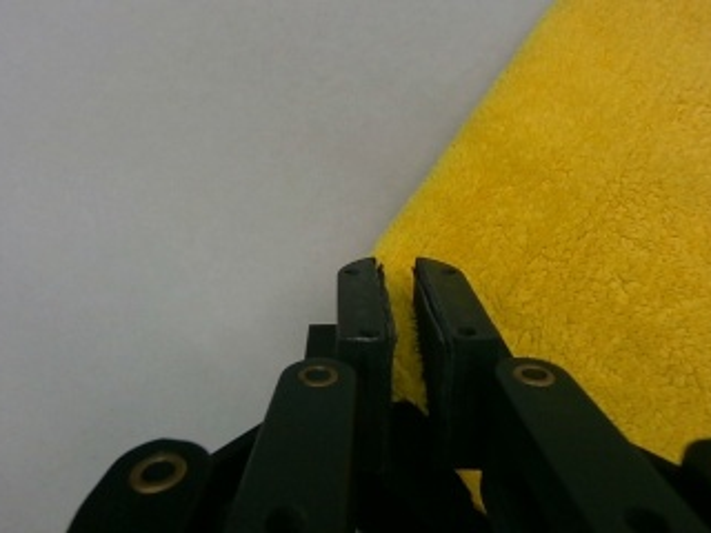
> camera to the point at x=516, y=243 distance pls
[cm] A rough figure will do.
About 10 centimeters.
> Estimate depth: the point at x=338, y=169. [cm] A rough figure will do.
15 centimeters from the camera.
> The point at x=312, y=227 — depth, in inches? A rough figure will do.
That's 5 inches.
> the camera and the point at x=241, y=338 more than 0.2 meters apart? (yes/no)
No.
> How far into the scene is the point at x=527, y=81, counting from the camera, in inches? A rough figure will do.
Roughly 5 inches.
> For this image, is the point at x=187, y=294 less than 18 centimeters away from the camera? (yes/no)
Yes.
